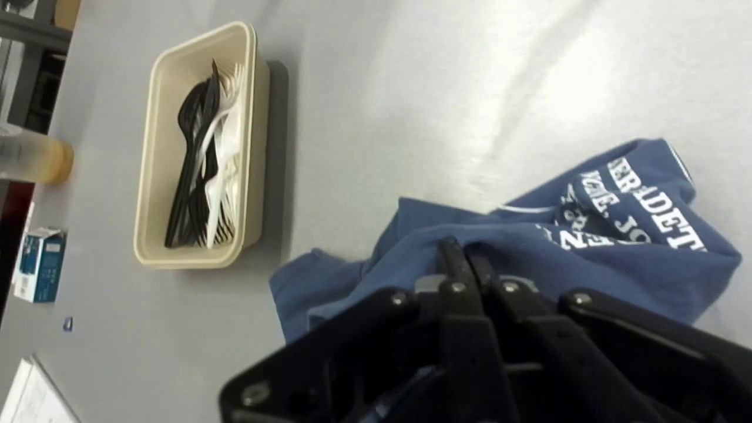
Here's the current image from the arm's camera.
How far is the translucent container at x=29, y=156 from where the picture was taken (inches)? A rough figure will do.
Approximately 23 inches.
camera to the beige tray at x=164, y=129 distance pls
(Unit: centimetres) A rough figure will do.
46 centimetres or so.
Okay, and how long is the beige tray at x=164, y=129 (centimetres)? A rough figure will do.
I make the beige tray at x=164, y=129 about 22 centimetres.
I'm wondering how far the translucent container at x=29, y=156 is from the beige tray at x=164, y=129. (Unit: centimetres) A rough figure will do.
27 centimetres or so.
